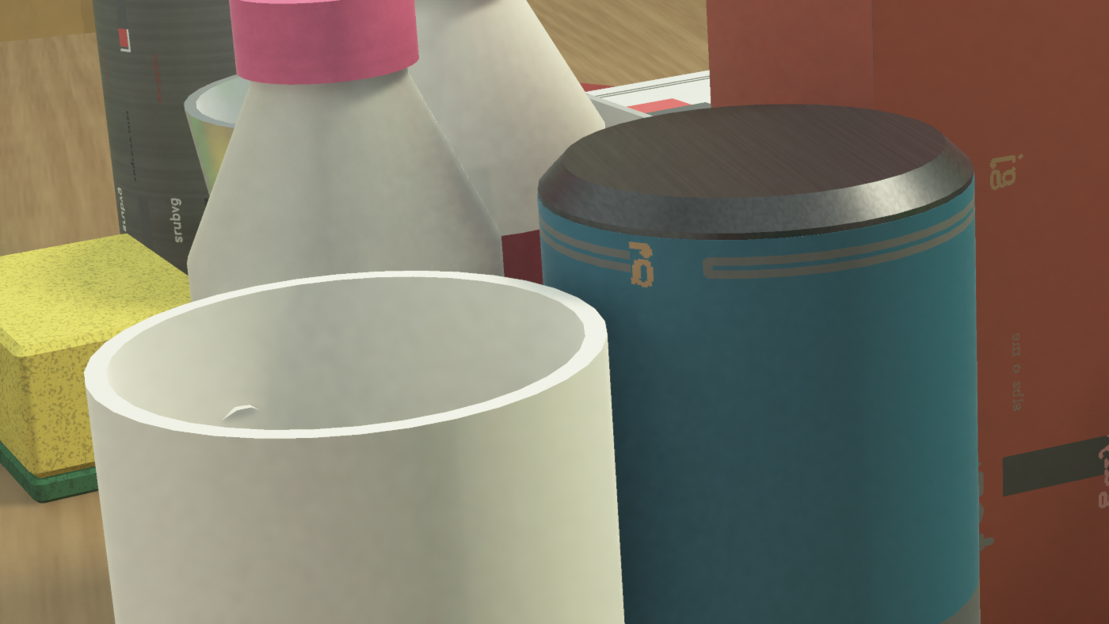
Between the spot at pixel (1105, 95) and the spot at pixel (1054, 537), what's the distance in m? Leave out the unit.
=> 0.079
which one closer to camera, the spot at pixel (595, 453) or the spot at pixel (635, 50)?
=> spot at pixel (595, 453)
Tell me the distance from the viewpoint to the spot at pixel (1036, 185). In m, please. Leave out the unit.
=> 0.423
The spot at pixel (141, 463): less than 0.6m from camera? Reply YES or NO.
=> YES.
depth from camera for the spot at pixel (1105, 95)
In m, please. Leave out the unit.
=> 0.424
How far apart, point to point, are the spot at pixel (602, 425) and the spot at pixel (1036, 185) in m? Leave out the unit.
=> 0.121
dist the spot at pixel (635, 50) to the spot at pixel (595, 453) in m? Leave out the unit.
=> 0.737
